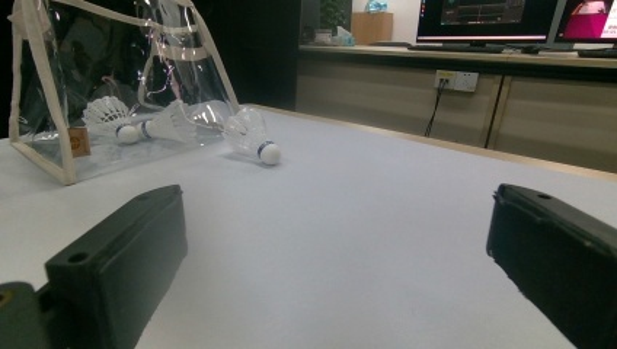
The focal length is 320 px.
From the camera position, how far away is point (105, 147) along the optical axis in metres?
0.373

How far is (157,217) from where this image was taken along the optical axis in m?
0.068

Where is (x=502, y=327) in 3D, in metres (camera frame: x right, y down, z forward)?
(0.110, 0.087, 0.177)

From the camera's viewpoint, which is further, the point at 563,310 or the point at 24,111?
the point at 24,111

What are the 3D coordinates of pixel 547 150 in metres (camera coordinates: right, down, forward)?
(0.771, -0.076, 1.008)

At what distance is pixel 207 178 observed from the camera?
354mm

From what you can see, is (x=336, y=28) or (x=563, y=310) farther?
(x=336, y=28)

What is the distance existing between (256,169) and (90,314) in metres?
0.330

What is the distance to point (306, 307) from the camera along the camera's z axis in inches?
7.49

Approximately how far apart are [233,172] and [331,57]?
3.862ft

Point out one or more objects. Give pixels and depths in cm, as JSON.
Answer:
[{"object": "bag", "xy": [44, 163], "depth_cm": 35.0}, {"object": "loose shuttlecock", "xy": [255, 141], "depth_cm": 38.9}]

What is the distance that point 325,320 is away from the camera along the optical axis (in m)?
0.182

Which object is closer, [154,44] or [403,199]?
[403,199]

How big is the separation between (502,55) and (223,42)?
894 millimetres

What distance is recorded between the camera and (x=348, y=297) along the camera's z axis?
0.198m

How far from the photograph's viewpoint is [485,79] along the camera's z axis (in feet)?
3.477

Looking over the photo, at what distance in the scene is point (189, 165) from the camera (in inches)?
15.28

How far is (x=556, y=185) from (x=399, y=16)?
1.932m
